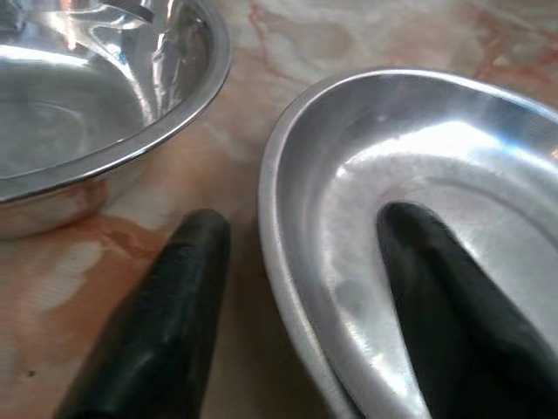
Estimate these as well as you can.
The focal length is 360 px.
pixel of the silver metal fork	not in the image
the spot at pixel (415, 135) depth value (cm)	17.3
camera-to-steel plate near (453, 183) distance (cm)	16.8
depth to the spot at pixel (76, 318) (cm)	10.0
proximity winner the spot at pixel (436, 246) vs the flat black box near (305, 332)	not in frame
